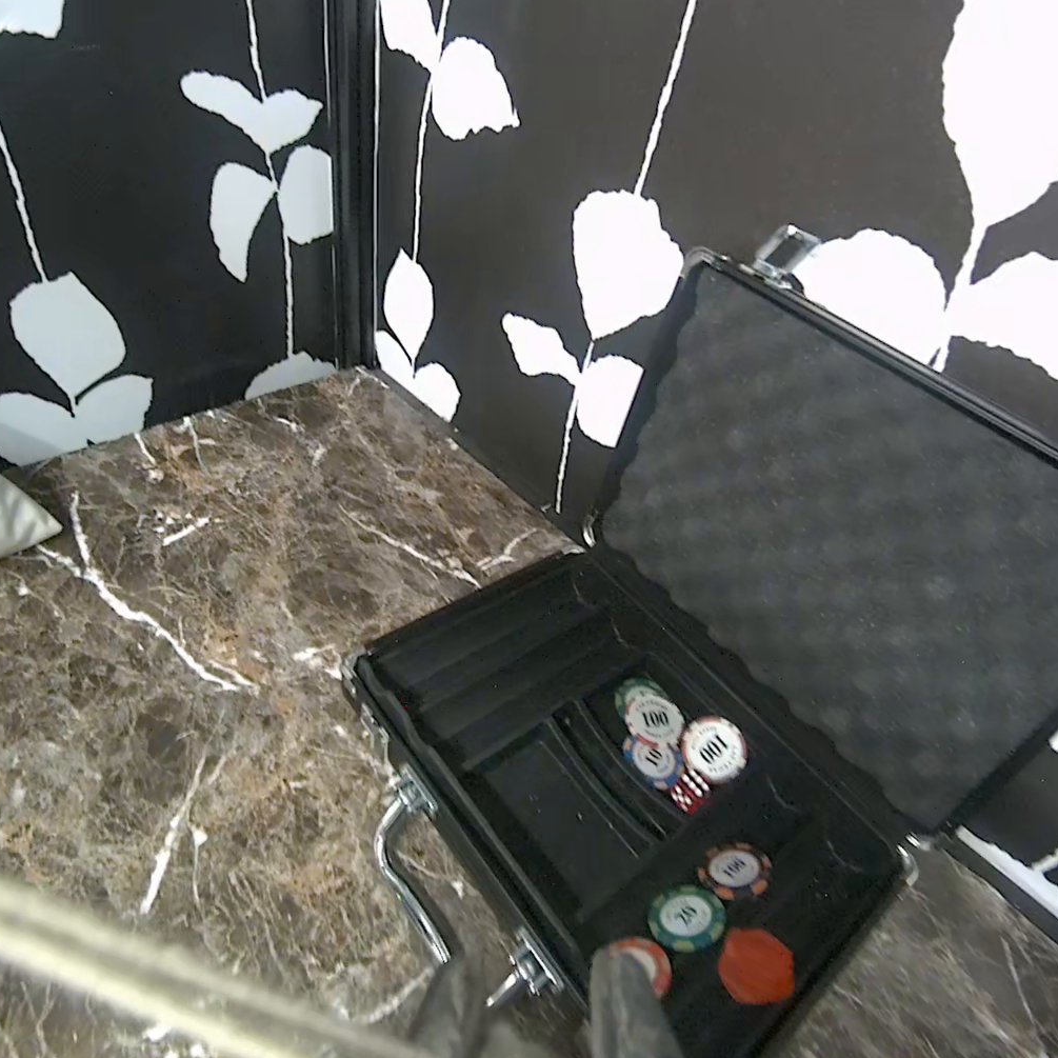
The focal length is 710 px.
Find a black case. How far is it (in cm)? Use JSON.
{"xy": [875, 578], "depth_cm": 39.8}
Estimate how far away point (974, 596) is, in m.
0.362
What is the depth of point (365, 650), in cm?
42.4
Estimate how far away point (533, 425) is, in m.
0.648
